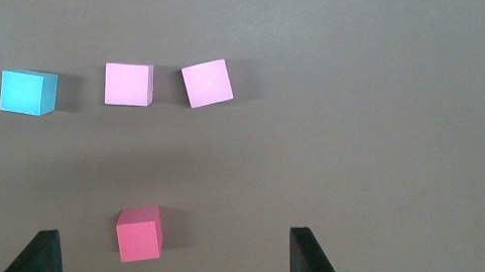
the pink cube near (140,237), width
Round it. about 7 centimetres
What's the grasp width for the pink block near (207,81)? Round it. about 6 centimetres
What does the light blue cube near (28,91) measure across? Round it. about 8 centimetres
what is distance between the pink block near (207,81) and the light blue cube near (28,91)
Round it. about 26 centimetres
What's the distance from my viewpoint to the light blue cube near (28,91)? Round it. about 56 centimetres
Please tell me the depth of the pink cube near (140,237) as seen from the camera. Round it. about 58 centimetres
